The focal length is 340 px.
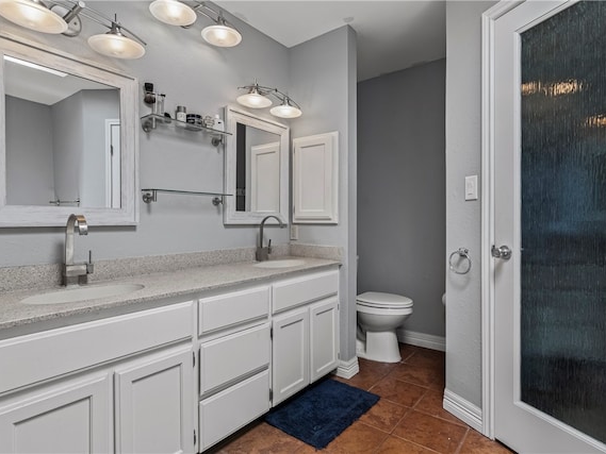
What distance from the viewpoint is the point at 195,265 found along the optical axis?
2024 mm

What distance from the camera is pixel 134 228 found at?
69.1 inches

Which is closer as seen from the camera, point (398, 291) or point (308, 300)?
point (308, 300)

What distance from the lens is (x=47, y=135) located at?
1.48 m

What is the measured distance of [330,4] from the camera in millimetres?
2171

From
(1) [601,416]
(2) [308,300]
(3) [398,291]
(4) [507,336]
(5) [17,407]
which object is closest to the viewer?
(5) [17,407]

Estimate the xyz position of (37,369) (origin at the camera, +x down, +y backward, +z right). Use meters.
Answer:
(0.43, -1.00, -0.79)

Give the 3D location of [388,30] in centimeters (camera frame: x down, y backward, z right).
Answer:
(-145, -247, 63)

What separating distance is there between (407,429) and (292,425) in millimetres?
608

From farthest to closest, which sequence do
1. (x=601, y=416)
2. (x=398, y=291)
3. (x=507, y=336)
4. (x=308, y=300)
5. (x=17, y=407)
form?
(x=398, y=291)
(x=308, y=300)
(x=507, y=336)
(x=601, y=416)
(x=17, y=407)

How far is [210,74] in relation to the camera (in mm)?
2140

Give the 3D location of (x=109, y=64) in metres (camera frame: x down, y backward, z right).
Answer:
(-0.80, -1.65, -0.96)

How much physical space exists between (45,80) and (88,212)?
598 mm

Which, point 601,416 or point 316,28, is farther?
point 316,28

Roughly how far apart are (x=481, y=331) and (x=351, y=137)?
4.96 feet

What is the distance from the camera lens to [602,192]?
4.16 feet

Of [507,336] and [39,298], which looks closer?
[39,298]

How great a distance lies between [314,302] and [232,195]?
896mm

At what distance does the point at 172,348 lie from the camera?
1.36 metres

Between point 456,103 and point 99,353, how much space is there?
208cm

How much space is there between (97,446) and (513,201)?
1.96 meters

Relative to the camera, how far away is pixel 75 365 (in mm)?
1079

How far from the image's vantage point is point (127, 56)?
1603 millimetres
